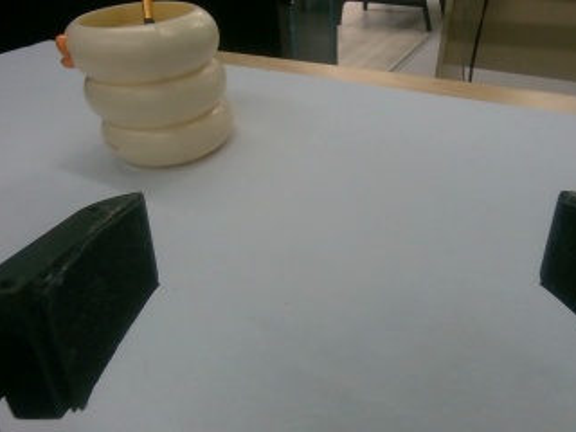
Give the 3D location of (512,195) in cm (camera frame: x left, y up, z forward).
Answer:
(-14.7, 1.4, 24.5)

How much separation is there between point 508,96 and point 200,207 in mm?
366

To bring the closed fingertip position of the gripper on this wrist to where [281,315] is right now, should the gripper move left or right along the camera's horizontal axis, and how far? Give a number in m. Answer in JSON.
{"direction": "left", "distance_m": 0.021}

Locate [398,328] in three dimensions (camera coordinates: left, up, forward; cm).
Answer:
(-5.2, -5.3, 18.0)

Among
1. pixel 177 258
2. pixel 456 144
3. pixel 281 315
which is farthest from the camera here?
pixel 456 144

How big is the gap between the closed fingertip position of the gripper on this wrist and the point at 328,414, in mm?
82

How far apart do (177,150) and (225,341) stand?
0.16m

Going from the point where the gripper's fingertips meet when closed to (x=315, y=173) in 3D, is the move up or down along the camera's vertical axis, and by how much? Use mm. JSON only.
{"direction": "up", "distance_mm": 39}

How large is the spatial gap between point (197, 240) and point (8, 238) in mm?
121

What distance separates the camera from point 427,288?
0.641 feet

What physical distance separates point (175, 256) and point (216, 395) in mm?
91

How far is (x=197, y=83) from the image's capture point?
28.1 centimetres

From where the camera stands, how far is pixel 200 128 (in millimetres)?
299

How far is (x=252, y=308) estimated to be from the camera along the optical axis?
7.76 inches

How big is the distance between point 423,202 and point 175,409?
0.595ft

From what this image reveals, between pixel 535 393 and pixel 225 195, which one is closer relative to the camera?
pixel 535 393

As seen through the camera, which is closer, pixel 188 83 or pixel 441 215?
pixel 441 215

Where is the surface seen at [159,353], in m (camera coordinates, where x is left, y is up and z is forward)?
(0.058, -0.063, 0.183)

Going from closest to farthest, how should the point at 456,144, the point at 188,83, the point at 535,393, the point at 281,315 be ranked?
1. the point at 535,393
2. the point at 281,315
3. the point at 188,83
4. the point at 456,144

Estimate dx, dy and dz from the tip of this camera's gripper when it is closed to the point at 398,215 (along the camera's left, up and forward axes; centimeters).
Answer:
(-5.2, 0.9, 12.9)

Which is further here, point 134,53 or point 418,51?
point 418,51

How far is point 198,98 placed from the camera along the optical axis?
0.28m

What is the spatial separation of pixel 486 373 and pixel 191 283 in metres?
0.15

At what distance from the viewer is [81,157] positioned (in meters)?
0.33

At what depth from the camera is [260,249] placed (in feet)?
0.75

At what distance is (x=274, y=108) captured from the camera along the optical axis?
0.38 m

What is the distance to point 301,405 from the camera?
15.7cm
